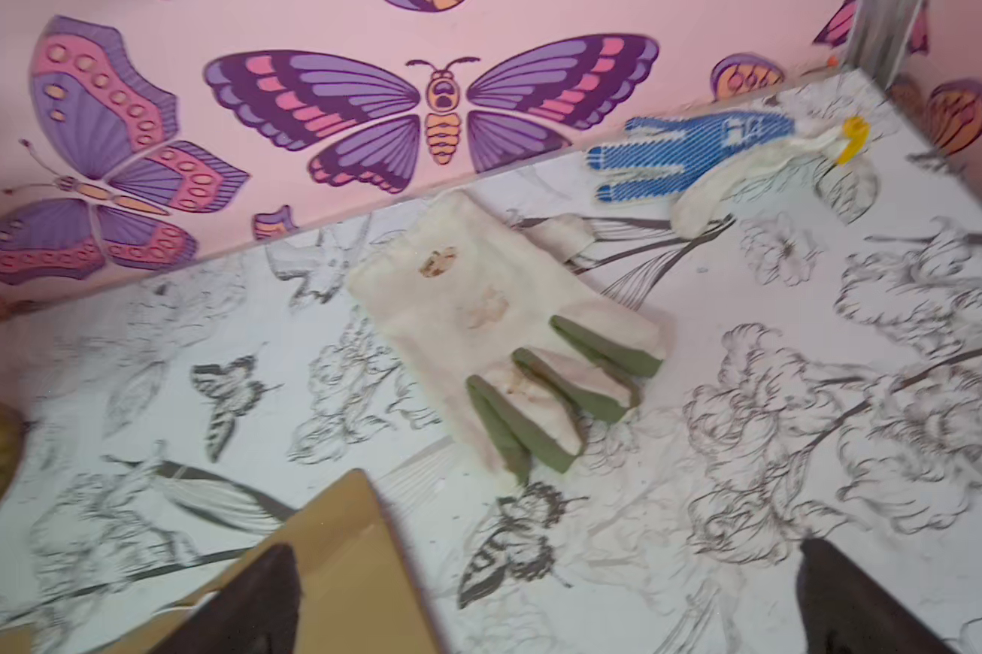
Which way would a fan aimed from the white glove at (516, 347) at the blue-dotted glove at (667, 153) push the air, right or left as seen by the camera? right
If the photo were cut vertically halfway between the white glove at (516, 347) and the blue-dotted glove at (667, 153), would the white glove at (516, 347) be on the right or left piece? left
